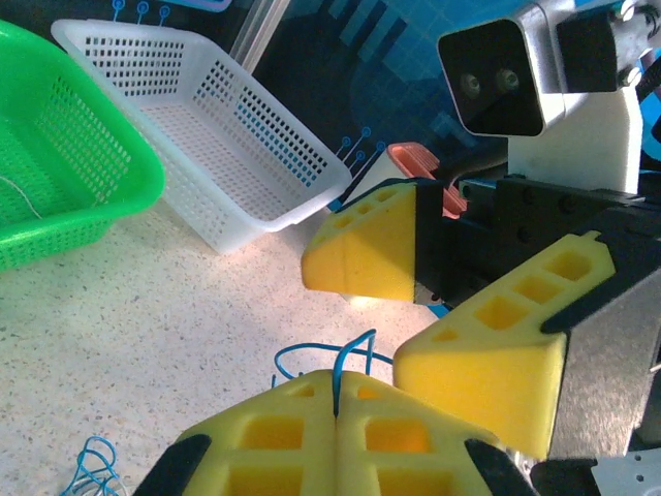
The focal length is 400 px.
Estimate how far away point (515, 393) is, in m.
0.09
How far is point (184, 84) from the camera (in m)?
0.65
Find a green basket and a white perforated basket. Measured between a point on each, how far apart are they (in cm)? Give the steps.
Green basket: pixel (79, 169), depth ≈ 43.7 cm
White perforated basket: pixel (251, 173), depth ≈ 64.9 cm
Gap across the image ≈ 15.3 cm
Depth gap = 64.9 - 43.7 = 21.2 cm
Straight-line distance = √(gap across the image² + depth gap²) = √(15.3² + 21.2²) = 26.1 cm
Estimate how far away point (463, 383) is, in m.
0.09
